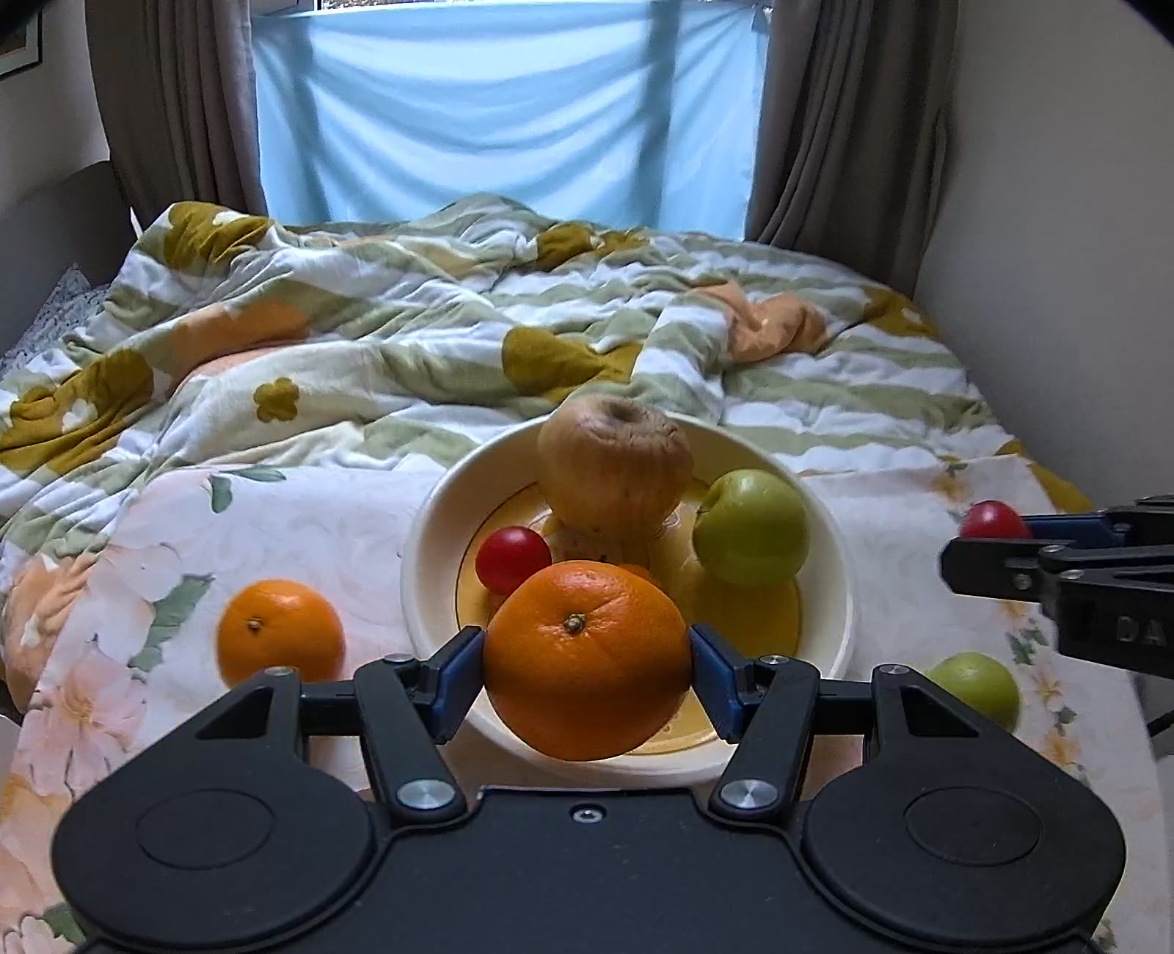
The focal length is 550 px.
A string stretched from the cream oval bowl at (503, 465) to the cloth at (853, 87) would measure 124.8 cm.
The physical width of the large orange at (588, 664) comes out to 5.2 cm.
Between the cream oval bowl and the cloth at (853, 87), the greater distance from the camera belongs to the cloth.
The large orange at (588, 664) has a depth from the camera of 12.2 cm.
